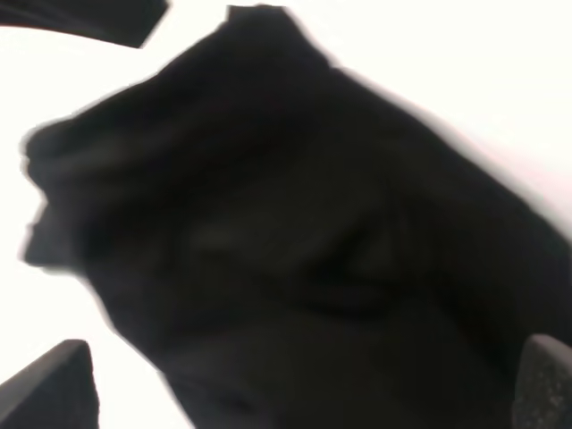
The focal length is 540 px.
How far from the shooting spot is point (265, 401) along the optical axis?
224 mm

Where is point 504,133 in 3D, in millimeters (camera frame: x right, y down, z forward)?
(95, -36, 233)

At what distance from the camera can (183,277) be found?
238 mm

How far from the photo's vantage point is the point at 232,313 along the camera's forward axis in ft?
0.762

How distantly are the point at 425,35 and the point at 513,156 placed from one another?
74 mm

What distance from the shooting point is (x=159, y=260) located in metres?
0.240

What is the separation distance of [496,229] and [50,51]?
0.304 meters

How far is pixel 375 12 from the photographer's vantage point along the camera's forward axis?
272 millimetres

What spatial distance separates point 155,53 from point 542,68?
8.34 inches

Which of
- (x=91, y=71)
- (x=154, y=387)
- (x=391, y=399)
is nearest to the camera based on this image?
(x=391, y=399)

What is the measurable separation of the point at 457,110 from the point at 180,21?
173 mm

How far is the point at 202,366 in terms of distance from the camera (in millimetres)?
235

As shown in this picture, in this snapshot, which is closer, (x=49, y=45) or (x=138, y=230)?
(x=138, y=230)

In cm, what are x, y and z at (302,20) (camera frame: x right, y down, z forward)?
(1.0, -10.5, 28.7)

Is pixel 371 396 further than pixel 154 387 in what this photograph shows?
No

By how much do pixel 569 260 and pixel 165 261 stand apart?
0.541 feet

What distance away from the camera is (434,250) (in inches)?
8.91

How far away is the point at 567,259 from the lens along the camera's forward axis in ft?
0.685

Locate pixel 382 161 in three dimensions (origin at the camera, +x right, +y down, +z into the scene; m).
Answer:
(0.043, -0.025, 0.238)

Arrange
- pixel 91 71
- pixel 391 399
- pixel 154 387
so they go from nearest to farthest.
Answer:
pixel 391 399 → pixel 154 387 → pixel 91 71

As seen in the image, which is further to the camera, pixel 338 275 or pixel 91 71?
pixel 91 71

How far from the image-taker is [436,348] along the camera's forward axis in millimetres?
216
